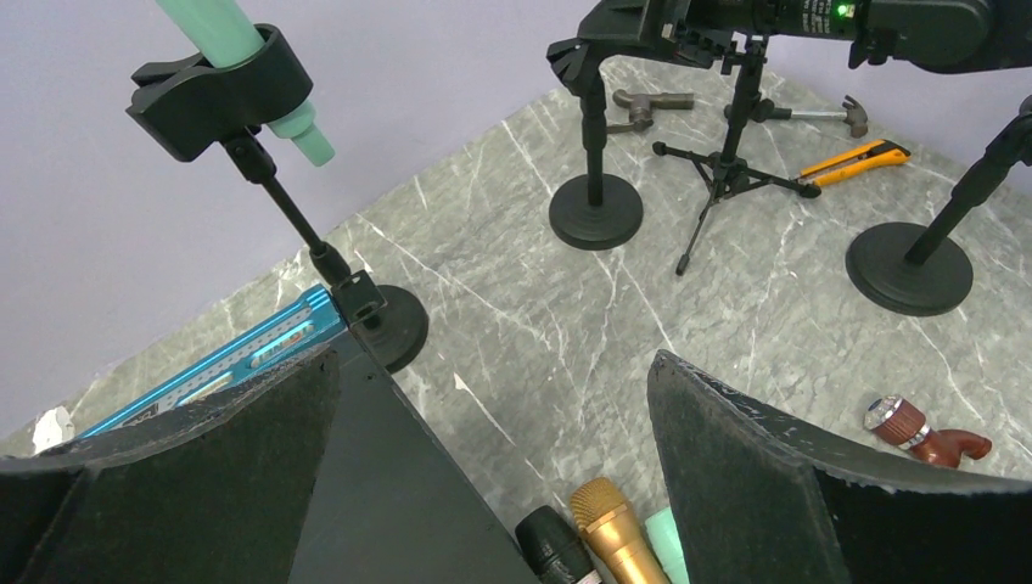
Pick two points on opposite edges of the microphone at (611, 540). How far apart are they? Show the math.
True size: about 4.0 cm
Opposite edges: (593, 550), (639, 527)
Size in the image = sqrt((639 - 593)^2 + (550 - 527)^2) = 51 px
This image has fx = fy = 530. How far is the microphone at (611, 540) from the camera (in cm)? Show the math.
Distance from the camera = focal length * true size / size in the image = 530 * 4.0 / 51 = 41.6 cm
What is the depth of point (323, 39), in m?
0.53
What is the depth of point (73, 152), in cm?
45.5
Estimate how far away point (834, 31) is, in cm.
31.7
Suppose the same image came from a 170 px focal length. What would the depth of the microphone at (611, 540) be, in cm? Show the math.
Distance from the camera = focal length * true size / size in the image = 170 * 4.0 / 51 = 13.3 cm
